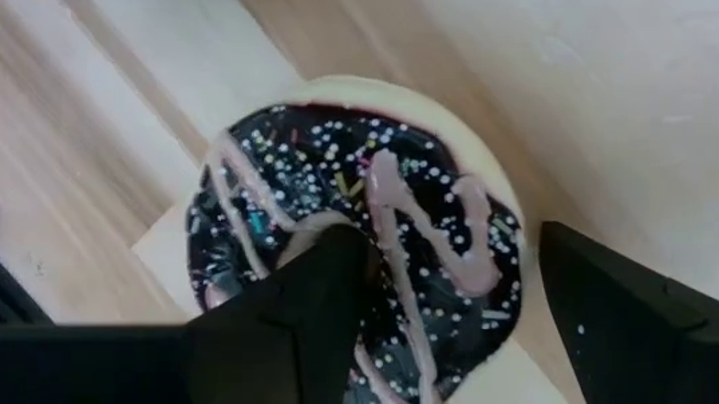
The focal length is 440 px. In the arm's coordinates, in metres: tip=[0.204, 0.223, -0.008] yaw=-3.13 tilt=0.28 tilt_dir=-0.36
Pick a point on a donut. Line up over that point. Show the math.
Donut: at (355, 155)
Going straight down, the gripper lands at: (457, 240)
Gap right in the image: about -0.018 m
Gap up in the image: about 0.026 m
Image right, in the arm's axes = (cos(yaw), sin(yaw)) = (cos(-3.13), sin(-3.13)) = (-1.000, -0.012)
Image up, in the arm's axes = (-sin(yaw), cos(yaw)) = (0.012, -1.000)
Move = gap right * image right + gap up * image up = -0.018 * (-1.000, -0.012) + 0.026 * (0.012, -1.000) = (0.018, -0.026) m
New position = tip + move = (0.204, 0.223) + (0.018, -0.026) = (0.222, 0.197) m
Length of the move = sqrt(0.018^2 + (-0.026)^2) = 0.032 m
Lined up to begin with (within 0.02 m)? 0.032 >= 0.02, so no
